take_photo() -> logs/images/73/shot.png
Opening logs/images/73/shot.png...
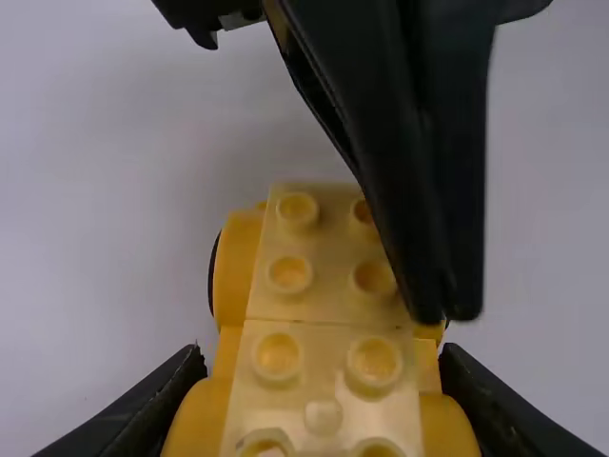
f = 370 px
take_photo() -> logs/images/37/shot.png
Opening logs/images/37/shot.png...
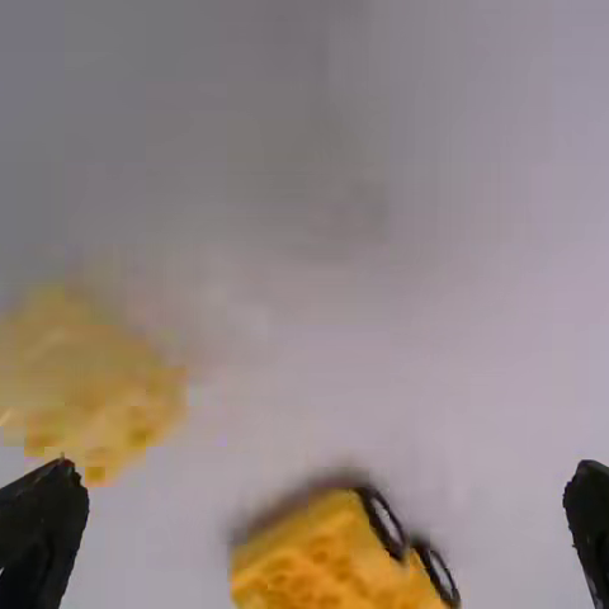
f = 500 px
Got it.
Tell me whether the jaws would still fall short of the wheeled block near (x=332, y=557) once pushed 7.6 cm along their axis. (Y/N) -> N
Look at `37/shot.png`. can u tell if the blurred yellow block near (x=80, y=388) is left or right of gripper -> Left
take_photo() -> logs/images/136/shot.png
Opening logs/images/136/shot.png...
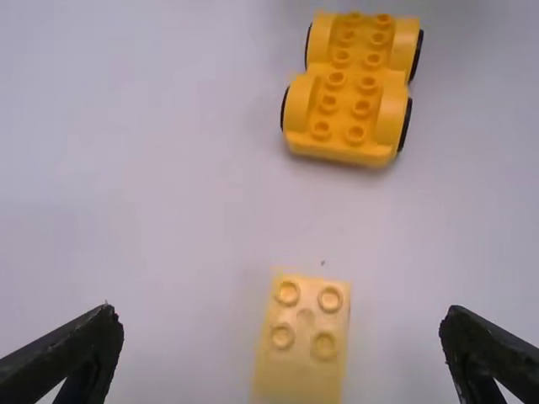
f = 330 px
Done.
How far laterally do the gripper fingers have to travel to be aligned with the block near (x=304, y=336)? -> Right by 1.0 cm
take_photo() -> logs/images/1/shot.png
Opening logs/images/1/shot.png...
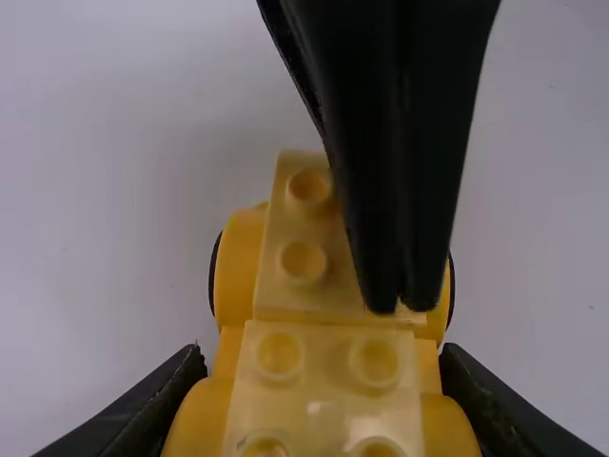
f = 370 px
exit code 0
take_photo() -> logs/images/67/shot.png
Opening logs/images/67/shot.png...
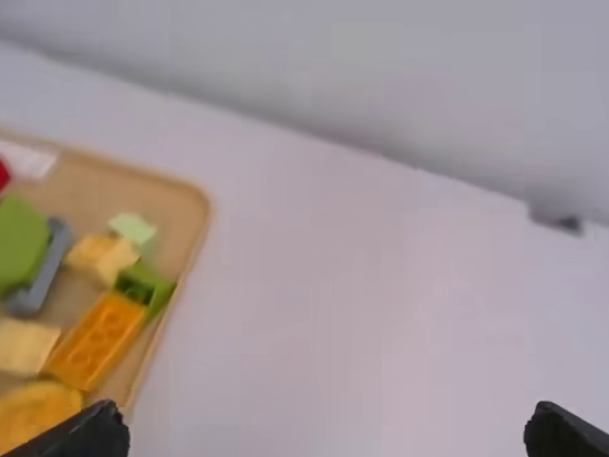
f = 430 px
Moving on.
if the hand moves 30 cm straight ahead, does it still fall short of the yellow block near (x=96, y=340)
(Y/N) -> N
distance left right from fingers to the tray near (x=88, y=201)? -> Left by 19.8 cm
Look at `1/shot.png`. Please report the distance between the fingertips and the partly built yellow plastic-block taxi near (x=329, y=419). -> 3.3 cm
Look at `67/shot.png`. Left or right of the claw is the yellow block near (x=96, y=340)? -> Left
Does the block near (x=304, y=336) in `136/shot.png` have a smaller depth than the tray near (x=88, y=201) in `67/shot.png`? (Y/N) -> Y
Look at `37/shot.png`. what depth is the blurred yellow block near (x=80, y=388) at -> 12.2 cm
